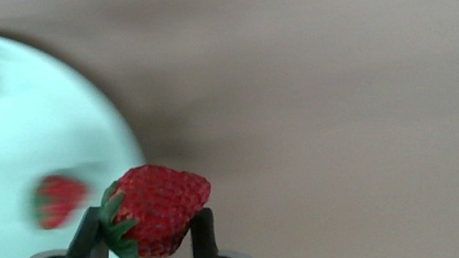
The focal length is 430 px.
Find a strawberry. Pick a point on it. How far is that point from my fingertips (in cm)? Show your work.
Where the fingertips would meet: at (147, 232), depth ≈ 16.4 cm
Strawberry: at (150, 208), depth ≈ 14.4 cm
Ahead = object depth - fingertip depth = 14.4 - 16.4 = -2.0 cm
Right of the fingertips ≈ 0.2 cm
Down from the fingertips ≈ -1.6 cm
Distance = √(ahead² + right² + down²) = √((-2.0)² + 0.2² + (-1.6)²) = 2.6 cm
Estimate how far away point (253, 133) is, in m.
0.264
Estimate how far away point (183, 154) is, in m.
0.264
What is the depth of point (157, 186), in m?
0.152
